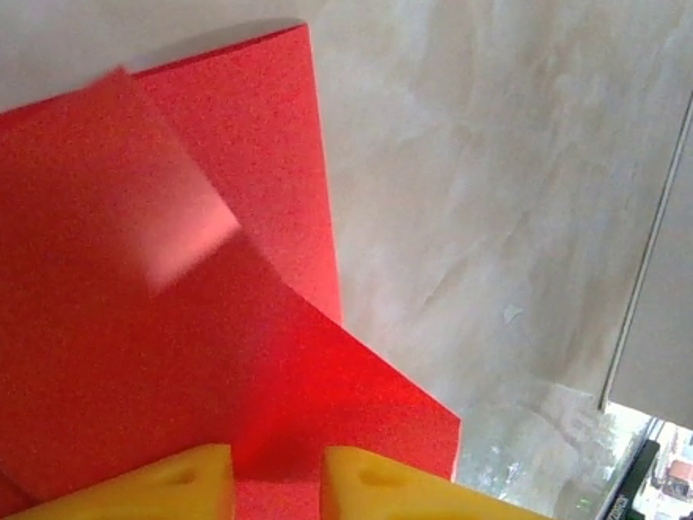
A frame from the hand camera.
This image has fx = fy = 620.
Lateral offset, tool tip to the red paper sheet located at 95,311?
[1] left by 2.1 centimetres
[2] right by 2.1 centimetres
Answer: 1
